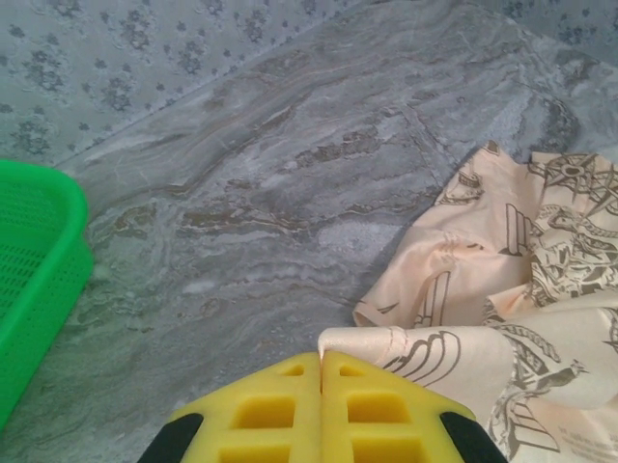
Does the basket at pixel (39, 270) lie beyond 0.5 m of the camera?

nope

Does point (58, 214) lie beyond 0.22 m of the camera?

yep

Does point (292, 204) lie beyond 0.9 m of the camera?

nope

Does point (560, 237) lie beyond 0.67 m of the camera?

nope

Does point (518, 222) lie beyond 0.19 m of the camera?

yep

